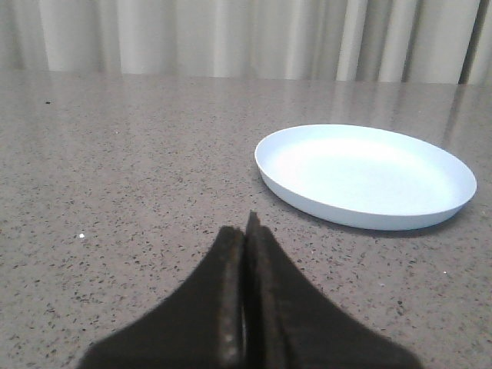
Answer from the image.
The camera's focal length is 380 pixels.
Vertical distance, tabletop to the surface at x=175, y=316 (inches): 3.9
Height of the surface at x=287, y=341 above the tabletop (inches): 3.9
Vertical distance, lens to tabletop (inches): 6.0
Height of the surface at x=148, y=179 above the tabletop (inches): 0.0
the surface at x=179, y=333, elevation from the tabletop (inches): 3.9
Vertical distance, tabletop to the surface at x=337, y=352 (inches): 4.0
